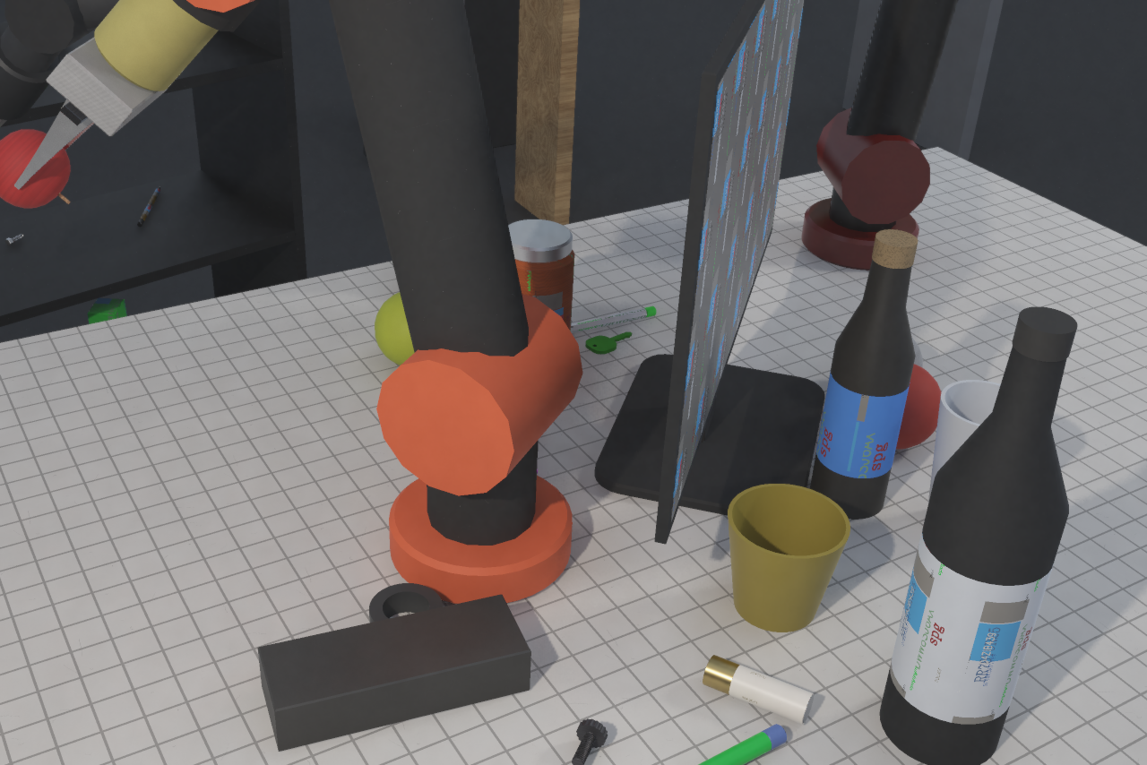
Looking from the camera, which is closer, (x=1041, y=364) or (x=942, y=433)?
(x=1041, y=364)

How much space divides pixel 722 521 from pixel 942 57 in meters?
3.040

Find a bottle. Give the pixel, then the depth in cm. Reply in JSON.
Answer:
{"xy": [983, 563], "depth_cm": 73.6}

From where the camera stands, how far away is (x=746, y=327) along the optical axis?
1.297m

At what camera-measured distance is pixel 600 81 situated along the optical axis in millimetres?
4252

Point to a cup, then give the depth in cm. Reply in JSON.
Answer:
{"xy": [789, 530], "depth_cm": 95.0}

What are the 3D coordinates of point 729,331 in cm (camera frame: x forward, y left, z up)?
(104.2, -12.5, 4.0)

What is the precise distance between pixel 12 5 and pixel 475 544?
646mm

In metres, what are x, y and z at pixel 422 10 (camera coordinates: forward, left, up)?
(0.762, 0.088, 0.217)

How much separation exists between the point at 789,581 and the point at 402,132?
0.391 metres

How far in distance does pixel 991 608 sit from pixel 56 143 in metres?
0.705

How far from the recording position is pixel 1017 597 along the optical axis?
2.450 feet

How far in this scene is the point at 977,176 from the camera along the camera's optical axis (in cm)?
166.3

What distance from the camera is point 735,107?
2.647 ft

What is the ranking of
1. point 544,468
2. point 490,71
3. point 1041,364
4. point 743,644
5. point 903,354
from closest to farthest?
point 1041,364 → point 743,644 → point 903,354 → point 544,468 → point 490,71

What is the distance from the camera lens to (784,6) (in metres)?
1.003

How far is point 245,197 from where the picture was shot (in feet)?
6.685

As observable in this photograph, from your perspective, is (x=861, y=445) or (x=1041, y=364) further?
(x=861, y=445)

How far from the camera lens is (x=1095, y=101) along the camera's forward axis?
4.311m
